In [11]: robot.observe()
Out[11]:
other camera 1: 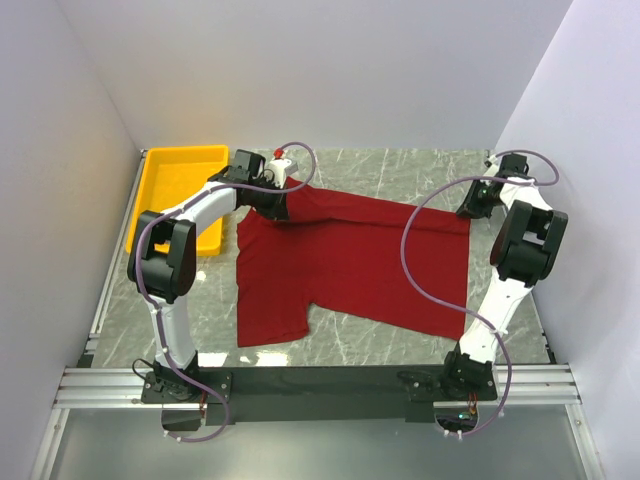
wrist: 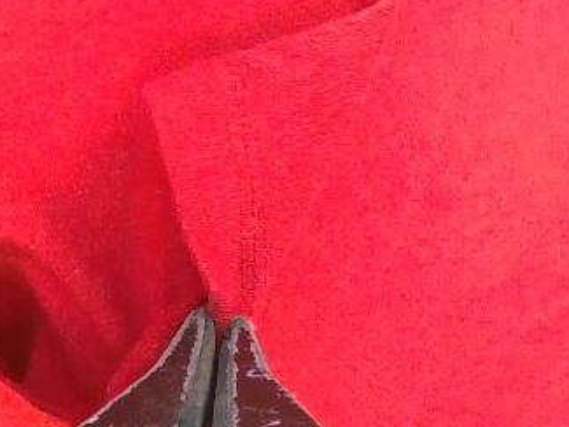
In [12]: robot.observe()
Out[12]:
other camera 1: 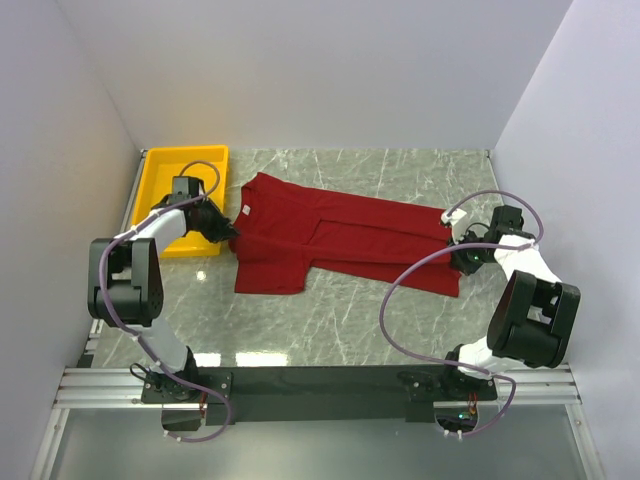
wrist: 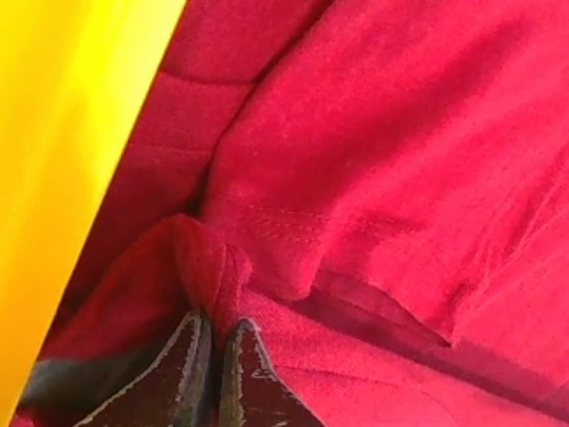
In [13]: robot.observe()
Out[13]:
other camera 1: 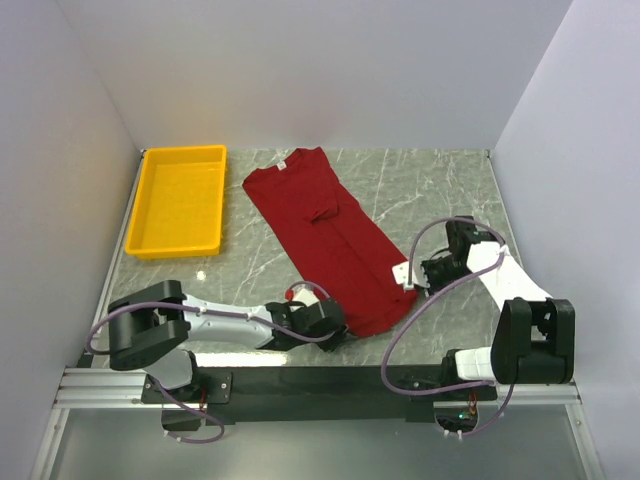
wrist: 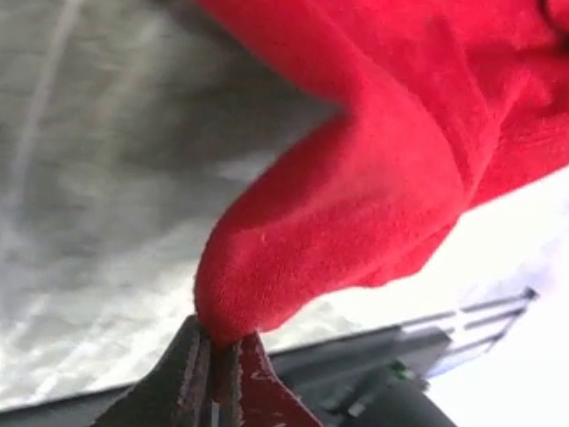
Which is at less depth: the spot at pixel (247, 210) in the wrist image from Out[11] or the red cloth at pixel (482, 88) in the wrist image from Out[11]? The spot at pixel (247, 210) in the wrist image from Out[11] is nearer.
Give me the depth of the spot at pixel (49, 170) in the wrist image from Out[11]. It's roughly 7.5 in from the lens.
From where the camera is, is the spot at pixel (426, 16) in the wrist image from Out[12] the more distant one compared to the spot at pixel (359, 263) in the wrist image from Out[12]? No
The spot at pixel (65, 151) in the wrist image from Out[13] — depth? 5.2 in.
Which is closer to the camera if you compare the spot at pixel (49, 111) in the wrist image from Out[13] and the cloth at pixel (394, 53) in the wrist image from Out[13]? The spot at pixel (49, 111) in the wrist image from Out[13] is in front.
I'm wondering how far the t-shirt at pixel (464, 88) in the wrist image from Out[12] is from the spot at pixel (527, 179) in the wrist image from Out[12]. 3.1 in or so.
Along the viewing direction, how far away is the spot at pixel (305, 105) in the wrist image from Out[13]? That's 7.1 in.
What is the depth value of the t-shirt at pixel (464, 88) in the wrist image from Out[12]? 9.0 in, roughly.
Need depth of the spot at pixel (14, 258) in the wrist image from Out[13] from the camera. Estimated at 5.5 in.
